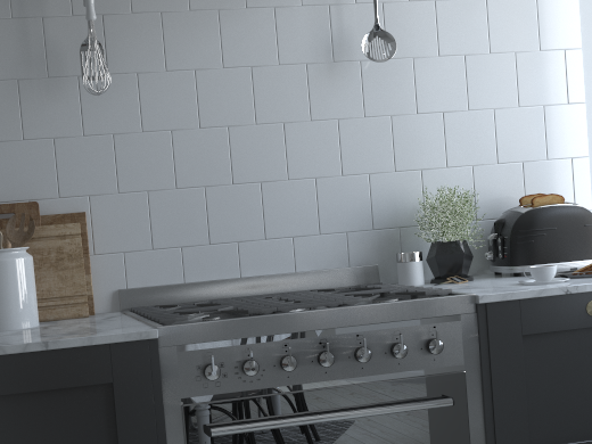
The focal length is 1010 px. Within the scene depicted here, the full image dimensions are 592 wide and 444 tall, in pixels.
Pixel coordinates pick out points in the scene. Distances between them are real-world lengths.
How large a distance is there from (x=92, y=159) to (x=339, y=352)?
0.93 m

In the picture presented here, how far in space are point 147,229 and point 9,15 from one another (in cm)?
70

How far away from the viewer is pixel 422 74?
122 inches

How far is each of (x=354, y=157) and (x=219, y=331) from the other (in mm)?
941

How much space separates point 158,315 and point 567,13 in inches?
65.7

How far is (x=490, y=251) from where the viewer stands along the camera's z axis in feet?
10.1

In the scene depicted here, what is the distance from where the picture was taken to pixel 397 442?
2.40 meters

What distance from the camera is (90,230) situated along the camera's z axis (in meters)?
2.80

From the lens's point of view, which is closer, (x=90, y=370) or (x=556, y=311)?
(x=90, y=370)

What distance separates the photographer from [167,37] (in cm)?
288

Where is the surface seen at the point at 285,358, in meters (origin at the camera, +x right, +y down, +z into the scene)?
(-0.02, 0.31, 2.31)

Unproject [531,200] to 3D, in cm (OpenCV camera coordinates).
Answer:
(68, -6, 303)

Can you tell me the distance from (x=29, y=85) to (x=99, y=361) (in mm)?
939

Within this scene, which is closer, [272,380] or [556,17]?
[272,380]

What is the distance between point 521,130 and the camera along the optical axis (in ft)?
10.5

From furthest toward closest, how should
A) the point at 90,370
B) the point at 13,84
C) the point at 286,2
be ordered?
the point at 286,2 → the point at 13,84 → the point at 90,370

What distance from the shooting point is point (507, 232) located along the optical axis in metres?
2.99

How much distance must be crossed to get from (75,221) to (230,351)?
72cm

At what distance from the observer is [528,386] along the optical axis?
8.24ft

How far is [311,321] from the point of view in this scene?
235 cm

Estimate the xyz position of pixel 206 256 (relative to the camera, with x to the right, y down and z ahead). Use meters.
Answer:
(-0.26, 0.10, 2.89)

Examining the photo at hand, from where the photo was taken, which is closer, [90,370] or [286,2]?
[90,370]

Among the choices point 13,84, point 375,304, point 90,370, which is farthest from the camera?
point 13,84
